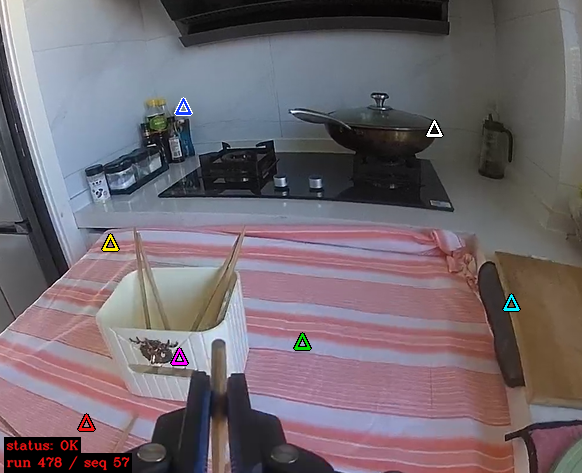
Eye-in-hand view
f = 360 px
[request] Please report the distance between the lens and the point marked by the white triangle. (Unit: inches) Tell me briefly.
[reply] Somewhere near 32.5 inches.
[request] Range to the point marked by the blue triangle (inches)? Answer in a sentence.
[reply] It's roughly 50.4 inches from the lens.
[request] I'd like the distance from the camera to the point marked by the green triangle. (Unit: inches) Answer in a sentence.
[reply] The camera is 19.5 inches from the point marked by the green triangle.
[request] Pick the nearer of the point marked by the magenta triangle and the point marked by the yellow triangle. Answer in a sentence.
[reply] The point marked by the magenta triangle is closer.
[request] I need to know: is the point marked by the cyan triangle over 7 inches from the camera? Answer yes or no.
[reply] yes
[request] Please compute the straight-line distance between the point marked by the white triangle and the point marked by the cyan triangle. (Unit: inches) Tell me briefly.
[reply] Roughly 20.6 inches.
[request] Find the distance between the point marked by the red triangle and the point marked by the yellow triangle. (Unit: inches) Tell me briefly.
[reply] Close to 21.6 inches.
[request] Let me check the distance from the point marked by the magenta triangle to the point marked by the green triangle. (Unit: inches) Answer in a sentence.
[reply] They're about 7.7 inches apart.
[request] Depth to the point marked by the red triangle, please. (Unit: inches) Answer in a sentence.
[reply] It's roughly 14.0 inches from the lens.
